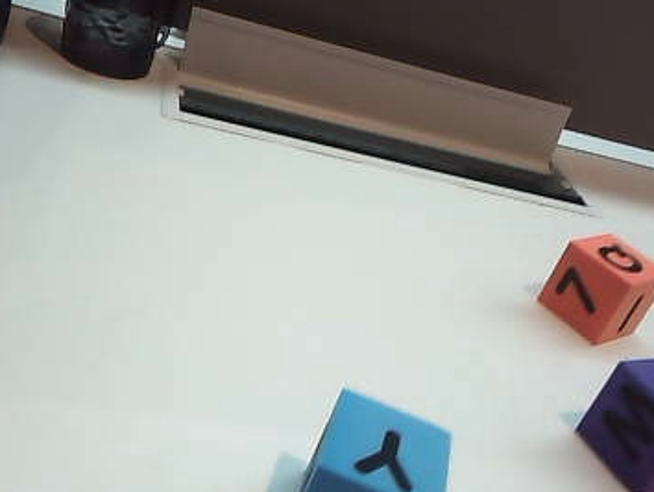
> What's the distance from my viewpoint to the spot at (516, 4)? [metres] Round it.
approx. 0.79 metres
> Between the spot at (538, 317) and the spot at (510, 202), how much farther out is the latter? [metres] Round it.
approx. 0.16 metres
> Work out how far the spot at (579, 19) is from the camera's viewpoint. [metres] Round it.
approx. 0.81 metres
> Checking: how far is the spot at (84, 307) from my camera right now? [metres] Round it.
approx. 0.42 metres
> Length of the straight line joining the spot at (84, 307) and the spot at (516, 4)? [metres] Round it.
approx. 0.54 metres
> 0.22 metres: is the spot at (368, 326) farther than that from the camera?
yes
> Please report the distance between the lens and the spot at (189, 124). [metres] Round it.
approx. 0.65 metres
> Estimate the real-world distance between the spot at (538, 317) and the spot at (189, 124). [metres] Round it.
approx. 0.30 metres
